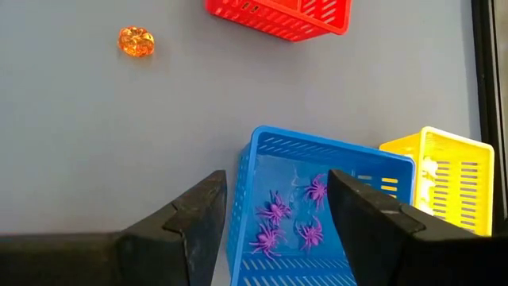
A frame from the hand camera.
Operator: Which should be considered farther from the gripper's fingertips, the orange pumpkin or the blue basket near x=322, y=155?
Robot: the orange pumpkin
Operator: To keep away from the red basket near x=279, y=16, should the gripper head left or head right?
Robot: left
Operator: In image coordinates, must the red basket near x=279, y=16 move up or down to reach the blue basket near x=322, y=155?
Robot: down
